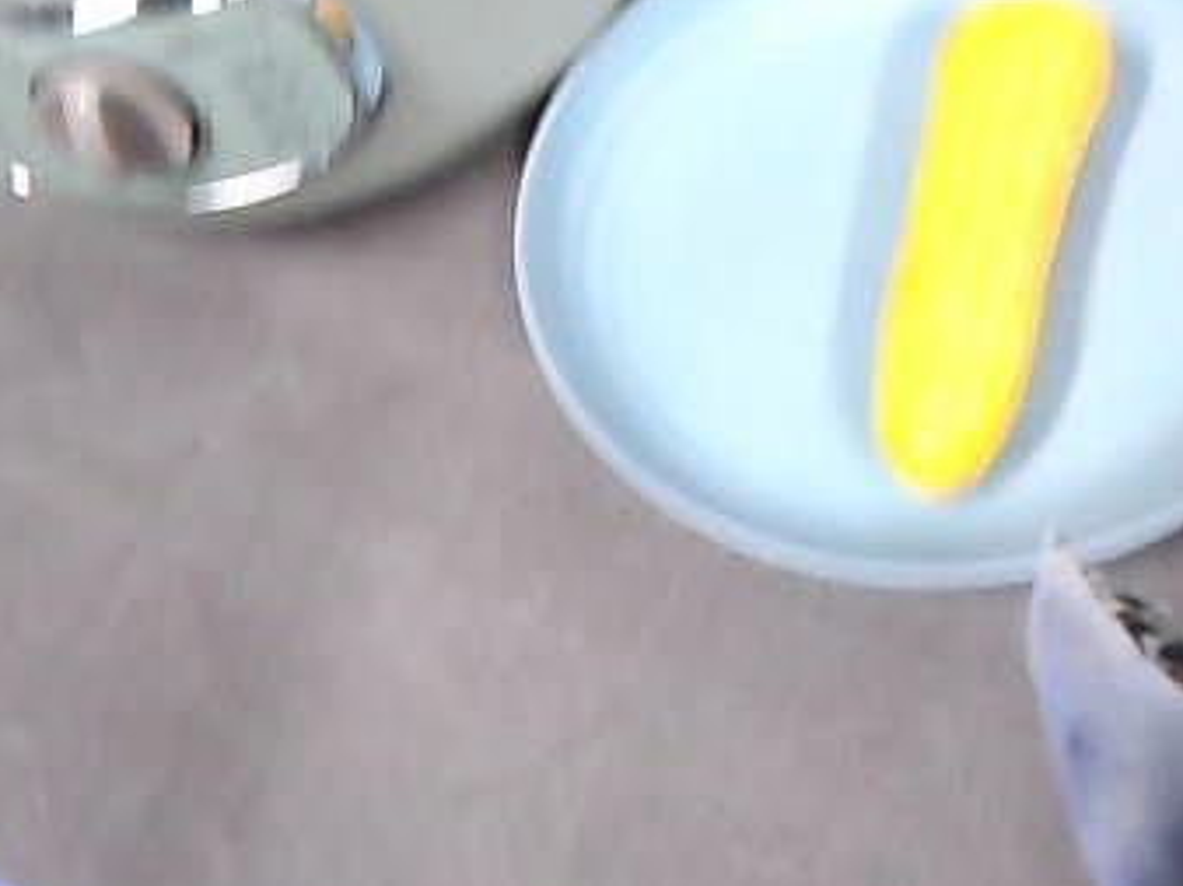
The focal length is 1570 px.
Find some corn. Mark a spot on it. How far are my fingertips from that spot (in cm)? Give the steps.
Where the fingertips would meet: pixel (499, 617), depth ≈ 13.4 cm
Corn: pixel (1020, 71), depth ≈ 37.5 cm
Ahead = object depth − fingertip depth = 37.5 − 13.4 = 24.1 cm
Right of the fingertips ≈ 12.3 cm
Down from the fingertips ≈ -8.3 cm
Total distance = √(ahead² + right² + down²) = √(24.1² + 12.3² + (-8.3)²) = 28.3 cm
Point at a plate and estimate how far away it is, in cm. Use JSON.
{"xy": [726, 152], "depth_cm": 43.0}
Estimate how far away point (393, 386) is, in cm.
42.7
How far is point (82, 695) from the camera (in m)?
0.405
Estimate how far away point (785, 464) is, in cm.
38.1
